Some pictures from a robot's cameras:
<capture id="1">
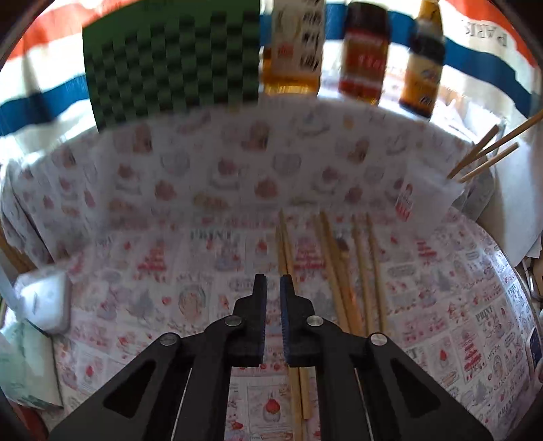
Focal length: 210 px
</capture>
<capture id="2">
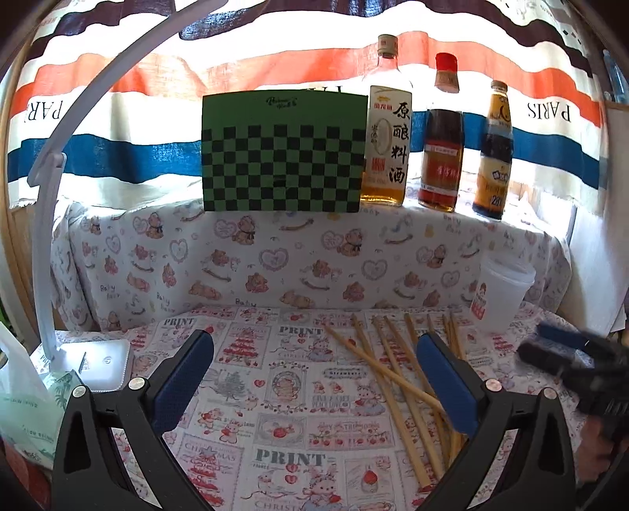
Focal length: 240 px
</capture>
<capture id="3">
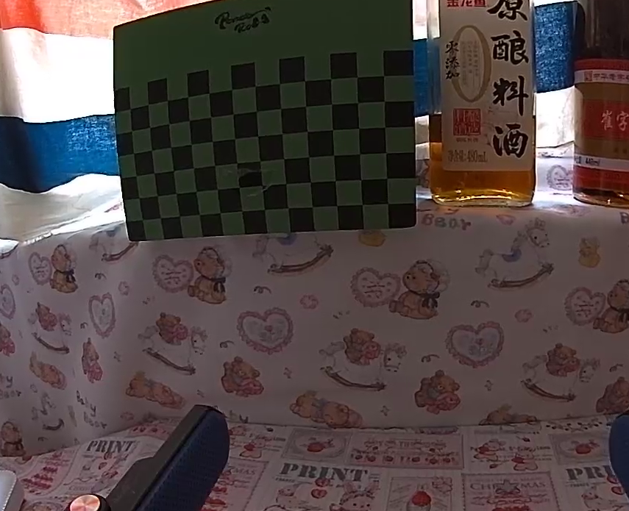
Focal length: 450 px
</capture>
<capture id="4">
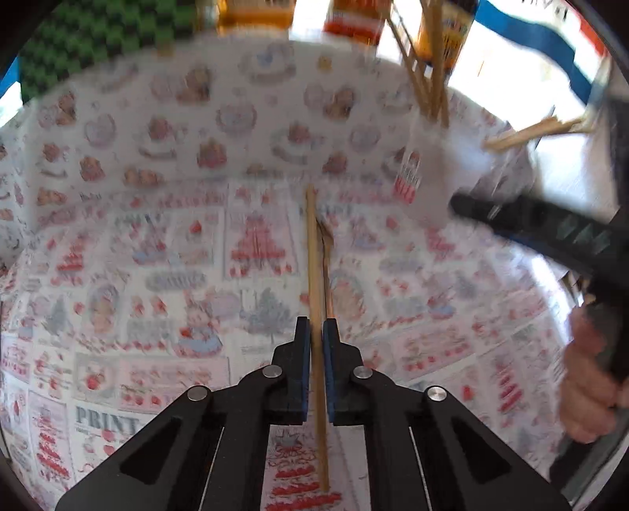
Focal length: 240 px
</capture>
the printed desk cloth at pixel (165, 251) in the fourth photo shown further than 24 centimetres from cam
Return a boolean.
false
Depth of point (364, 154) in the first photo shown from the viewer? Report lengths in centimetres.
24.2 centimetres from the camera.
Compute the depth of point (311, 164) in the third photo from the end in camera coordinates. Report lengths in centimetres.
I'd say 23.0 centimetres.
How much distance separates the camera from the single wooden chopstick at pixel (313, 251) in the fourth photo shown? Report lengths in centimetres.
17.5 centimetres.
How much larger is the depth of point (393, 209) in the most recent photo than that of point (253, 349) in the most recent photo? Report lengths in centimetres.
by 10.9 centimetres
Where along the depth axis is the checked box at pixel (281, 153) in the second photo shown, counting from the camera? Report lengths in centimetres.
Looks like 22.3 centimetres.
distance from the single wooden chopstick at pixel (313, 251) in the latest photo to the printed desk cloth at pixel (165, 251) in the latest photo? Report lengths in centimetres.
Just about 11.2 centimetres.
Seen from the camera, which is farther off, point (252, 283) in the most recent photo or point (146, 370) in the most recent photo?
Farther: point (252, 283) in the most recent photo
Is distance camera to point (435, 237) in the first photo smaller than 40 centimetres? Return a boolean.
true
